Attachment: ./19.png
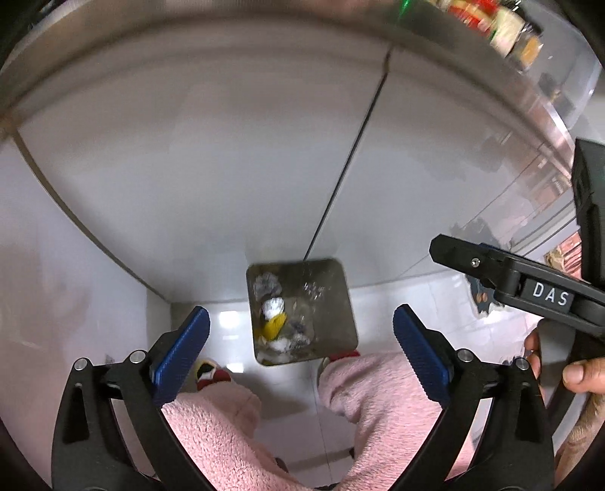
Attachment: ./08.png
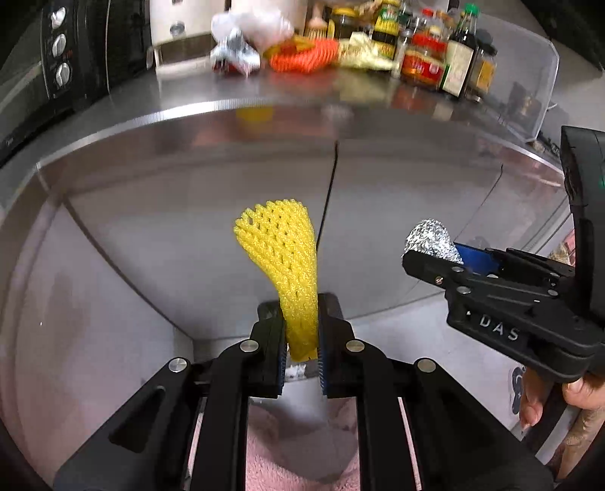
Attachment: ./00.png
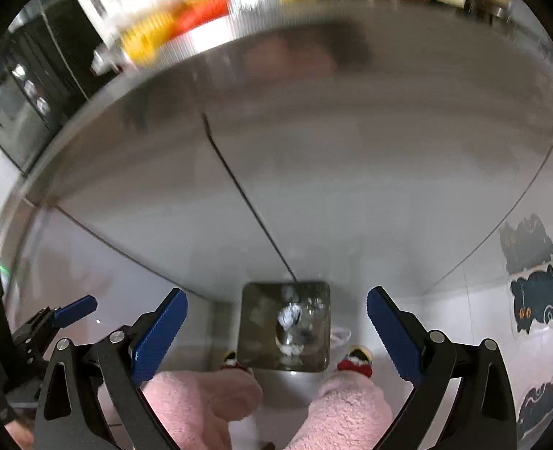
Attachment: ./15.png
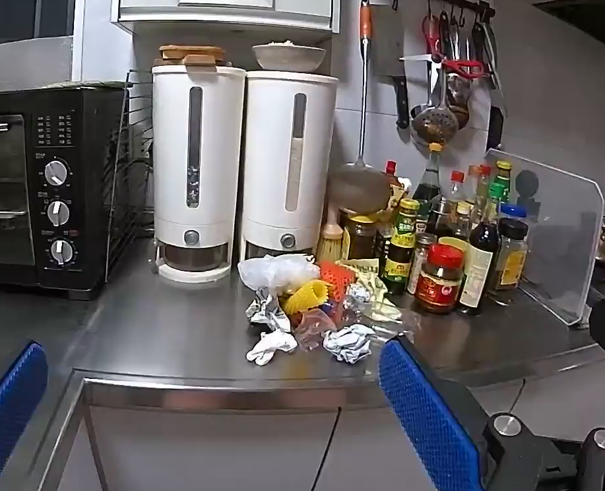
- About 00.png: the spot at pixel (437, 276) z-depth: 0.427 m
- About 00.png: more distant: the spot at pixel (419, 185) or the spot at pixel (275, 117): the spot at pixel (419, 185)
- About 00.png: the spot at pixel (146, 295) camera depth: 0.488 m
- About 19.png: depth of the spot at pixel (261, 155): 0.210 m
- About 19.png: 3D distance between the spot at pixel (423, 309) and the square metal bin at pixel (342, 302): 0.592 m
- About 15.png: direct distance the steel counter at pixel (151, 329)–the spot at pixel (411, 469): 0.546 m
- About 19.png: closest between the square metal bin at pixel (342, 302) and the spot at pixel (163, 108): the spot at pixel (163, 108)
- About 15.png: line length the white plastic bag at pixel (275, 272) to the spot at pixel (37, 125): 0.421 m
